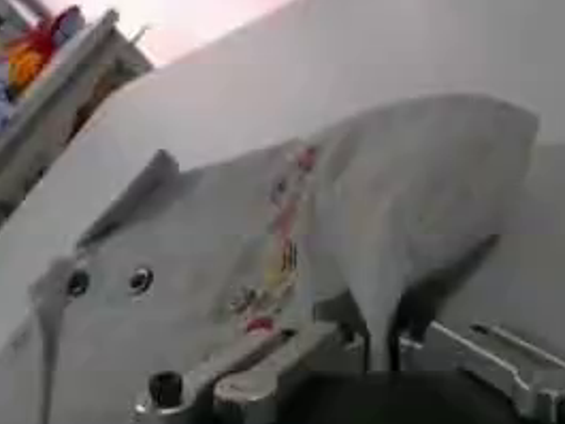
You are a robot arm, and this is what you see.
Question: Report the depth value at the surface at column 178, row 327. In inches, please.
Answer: Maybe 13.2 in.

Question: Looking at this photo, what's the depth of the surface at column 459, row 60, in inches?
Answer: 13.5 in, roughly.

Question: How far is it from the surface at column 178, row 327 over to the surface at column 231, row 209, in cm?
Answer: My estimate is 7.3 cm.

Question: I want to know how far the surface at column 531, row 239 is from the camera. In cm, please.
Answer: 23.0 cm or so.

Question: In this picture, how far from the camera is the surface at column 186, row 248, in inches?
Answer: It's about 15.0 in away.

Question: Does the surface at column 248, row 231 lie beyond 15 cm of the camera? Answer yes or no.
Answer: Yes.

